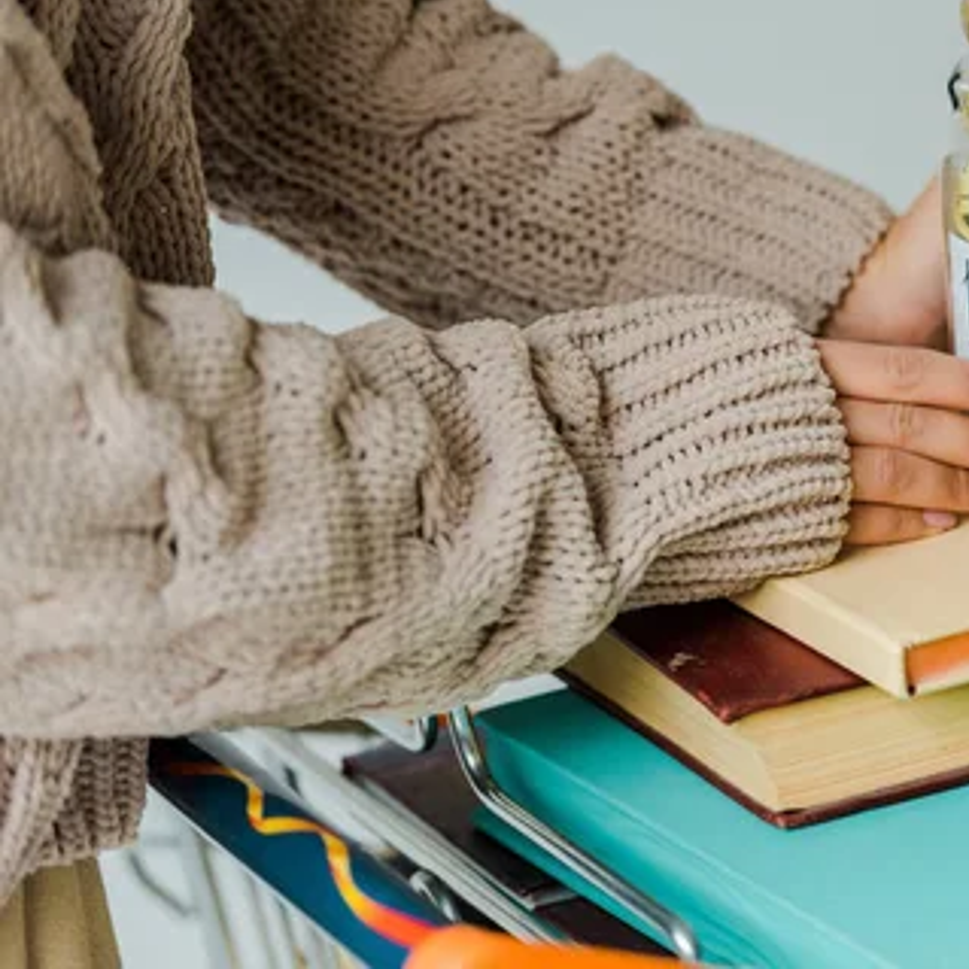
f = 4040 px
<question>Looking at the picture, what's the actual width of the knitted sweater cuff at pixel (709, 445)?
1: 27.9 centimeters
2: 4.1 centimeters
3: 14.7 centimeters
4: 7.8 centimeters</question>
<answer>4</answer>
